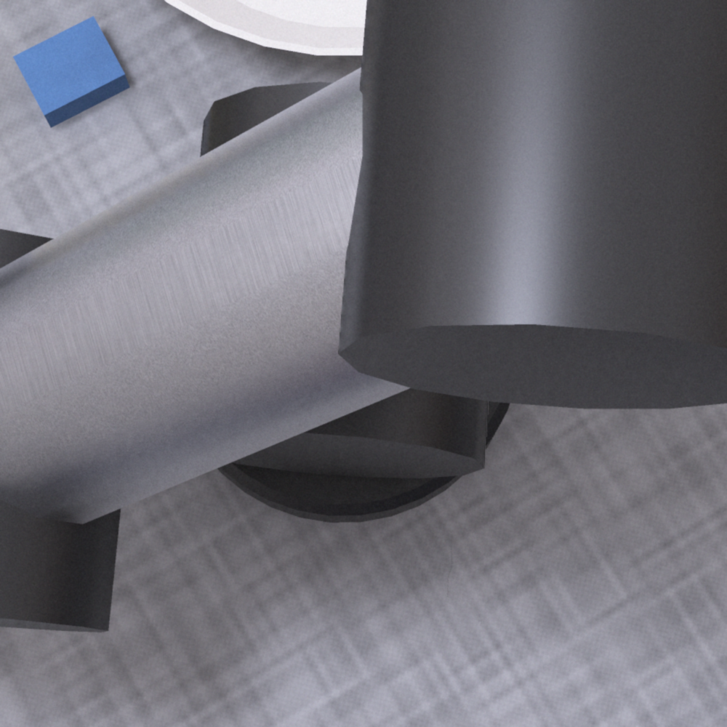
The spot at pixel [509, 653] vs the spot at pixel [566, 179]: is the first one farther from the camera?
yes
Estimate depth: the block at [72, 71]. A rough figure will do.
roughly 75 cm
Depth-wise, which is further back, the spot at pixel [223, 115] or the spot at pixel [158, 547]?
the spot at pixel [158, 547]
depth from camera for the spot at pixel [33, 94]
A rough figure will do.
roughly 75 cm
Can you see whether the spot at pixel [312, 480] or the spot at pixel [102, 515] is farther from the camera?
the spot at pixel [312, 480]
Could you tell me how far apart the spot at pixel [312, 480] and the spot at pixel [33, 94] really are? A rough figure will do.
roughly 19 cm
